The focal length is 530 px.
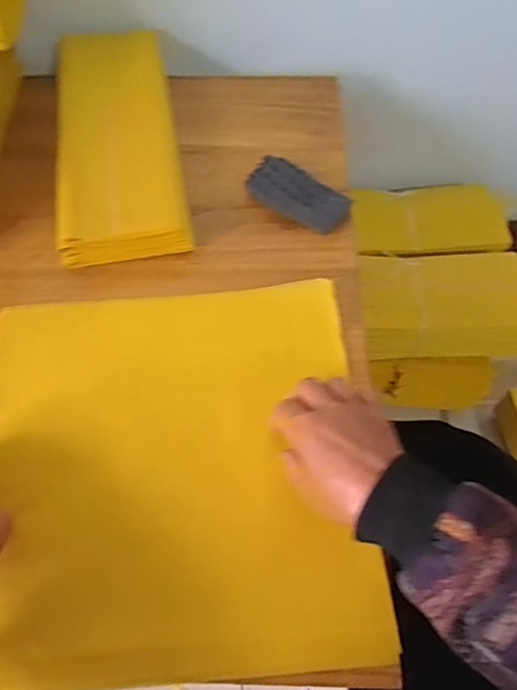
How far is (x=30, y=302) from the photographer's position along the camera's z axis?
50.9cm

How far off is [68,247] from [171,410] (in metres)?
0.192

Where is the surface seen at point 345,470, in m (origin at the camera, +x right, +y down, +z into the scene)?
(0.057, 0.083, 0.350)

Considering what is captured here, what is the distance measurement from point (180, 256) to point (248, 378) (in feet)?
0.527

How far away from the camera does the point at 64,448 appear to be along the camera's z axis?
0.425 meters

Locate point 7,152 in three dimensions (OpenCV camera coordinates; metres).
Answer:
(-0.293, -0.224, 0.611)

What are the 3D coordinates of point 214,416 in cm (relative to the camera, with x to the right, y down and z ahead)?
(-3.8, 6.2, 44.9)

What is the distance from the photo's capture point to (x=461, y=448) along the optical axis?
0.502m

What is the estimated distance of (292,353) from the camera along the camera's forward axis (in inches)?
18.75

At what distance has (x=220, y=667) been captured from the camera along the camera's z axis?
36.7cm

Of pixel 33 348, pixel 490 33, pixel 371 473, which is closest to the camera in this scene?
pixel 371 473

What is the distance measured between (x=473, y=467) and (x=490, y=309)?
11.81 inches

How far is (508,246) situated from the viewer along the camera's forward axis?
0.834 m

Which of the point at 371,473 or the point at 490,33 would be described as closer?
the point at 371,473

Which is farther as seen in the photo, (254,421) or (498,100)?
(498,100)

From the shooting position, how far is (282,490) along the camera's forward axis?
420 mm

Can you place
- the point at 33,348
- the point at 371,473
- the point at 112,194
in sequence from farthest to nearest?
1. the point at 112,194
2. the point at 33,348
3. the point at 371,473

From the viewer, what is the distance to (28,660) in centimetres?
35.7

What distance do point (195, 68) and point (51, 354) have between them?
1.548ft

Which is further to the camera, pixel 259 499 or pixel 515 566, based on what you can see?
pixel 259 499

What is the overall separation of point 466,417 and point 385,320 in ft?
1.091

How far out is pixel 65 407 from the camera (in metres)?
0.442

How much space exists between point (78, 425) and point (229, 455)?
0.129 meters
